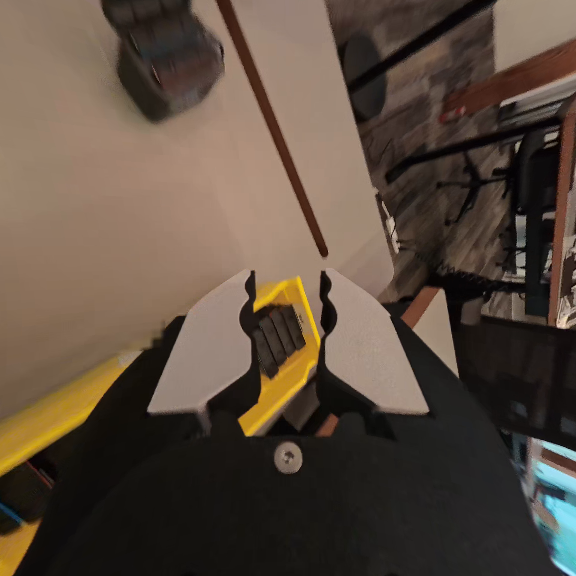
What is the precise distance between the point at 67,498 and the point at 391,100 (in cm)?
205.0

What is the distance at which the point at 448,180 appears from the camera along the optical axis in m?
2.200

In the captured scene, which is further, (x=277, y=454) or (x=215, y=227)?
(x=215, y=227)

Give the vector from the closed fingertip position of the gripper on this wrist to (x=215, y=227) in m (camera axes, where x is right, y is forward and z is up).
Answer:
(-0.085, 0.139, 0.062)

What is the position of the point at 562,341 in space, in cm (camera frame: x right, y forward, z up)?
(100.8, 88.6, -19.7)

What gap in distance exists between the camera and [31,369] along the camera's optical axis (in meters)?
0.202

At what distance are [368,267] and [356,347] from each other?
42.2 centimetres

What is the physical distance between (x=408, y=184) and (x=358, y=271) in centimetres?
169.1

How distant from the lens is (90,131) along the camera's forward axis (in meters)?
0.207

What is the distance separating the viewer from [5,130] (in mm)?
179

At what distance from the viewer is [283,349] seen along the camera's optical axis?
0.260 m

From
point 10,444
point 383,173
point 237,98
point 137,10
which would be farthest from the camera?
point 383,173

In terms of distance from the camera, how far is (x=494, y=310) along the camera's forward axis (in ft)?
12.185

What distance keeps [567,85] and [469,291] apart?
9.248 feet

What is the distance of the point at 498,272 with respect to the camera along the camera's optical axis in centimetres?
363.5

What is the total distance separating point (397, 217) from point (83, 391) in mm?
1916

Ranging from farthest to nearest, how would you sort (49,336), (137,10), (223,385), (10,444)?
(49,336)
(137,10)
(10,444)
(223,385)

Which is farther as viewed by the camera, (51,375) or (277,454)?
(51,375)

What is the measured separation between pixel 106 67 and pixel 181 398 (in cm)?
29.3

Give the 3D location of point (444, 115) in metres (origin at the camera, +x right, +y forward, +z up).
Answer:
(1.225, 1.892, 1.349)

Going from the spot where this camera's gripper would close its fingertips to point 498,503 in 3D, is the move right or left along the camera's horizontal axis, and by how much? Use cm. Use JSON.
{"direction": "right", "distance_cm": 4.0}

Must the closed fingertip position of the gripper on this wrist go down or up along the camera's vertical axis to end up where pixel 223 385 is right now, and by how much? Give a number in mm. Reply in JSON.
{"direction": "down", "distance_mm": 36}

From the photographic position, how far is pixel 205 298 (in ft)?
0.337

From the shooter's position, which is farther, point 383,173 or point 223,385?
point 383,173

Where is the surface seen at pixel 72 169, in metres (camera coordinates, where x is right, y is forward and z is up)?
(-0.181, 0.204, 0.100)

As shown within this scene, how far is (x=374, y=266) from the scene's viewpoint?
486 mm

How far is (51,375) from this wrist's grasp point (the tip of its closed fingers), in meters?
0.232
